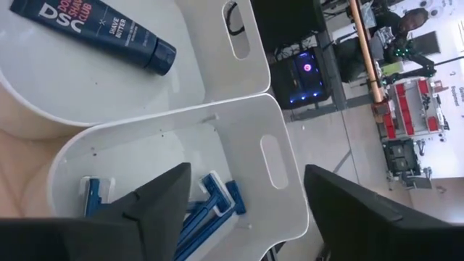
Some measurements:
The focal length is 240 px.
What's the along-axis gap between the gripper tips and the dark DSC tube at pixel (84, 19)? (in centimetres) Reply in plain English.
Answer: To be level with the dark DSC tube at pixel (84, 19), the gripper must still advance 8.5 centimeters.
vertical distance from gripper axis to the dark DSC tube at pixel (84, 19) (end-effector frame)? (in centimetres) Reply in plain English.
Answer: In the end effector frame, the vertical misalignment between the approach axis and the dark DSC tube at pixel (84, 19) is 7.3 centimeters up.
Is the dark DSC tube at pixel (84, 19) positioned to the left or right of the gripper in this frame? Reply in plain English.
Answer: The dark DSC tube at pixel (84, 19) is positioned to the gripper's left.
